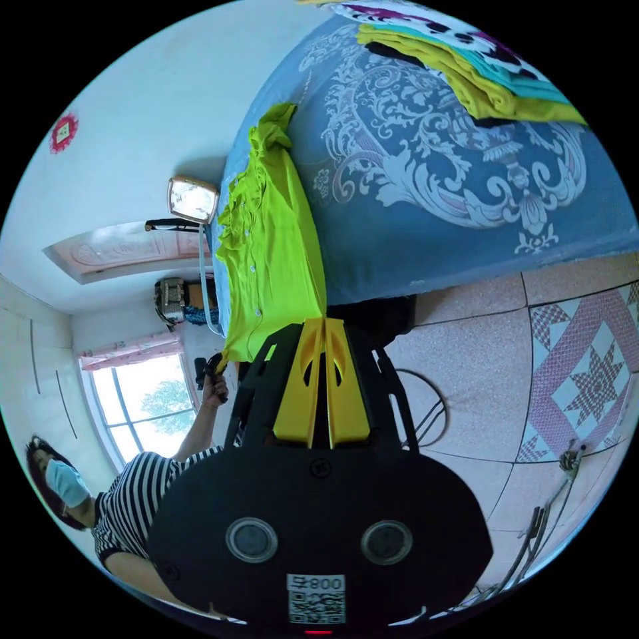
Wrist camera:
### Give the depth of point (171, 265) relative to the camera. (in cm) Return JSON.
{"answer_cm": 165}

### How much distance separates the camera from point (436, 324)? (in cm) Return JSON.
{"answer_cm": 58}

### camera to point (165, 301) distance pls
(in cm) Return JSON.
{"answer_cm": 176}

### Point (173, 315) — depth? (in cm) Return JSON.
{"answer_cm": 191}

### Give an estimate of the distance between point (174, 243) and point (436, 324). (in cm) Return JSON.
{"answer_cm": 213}

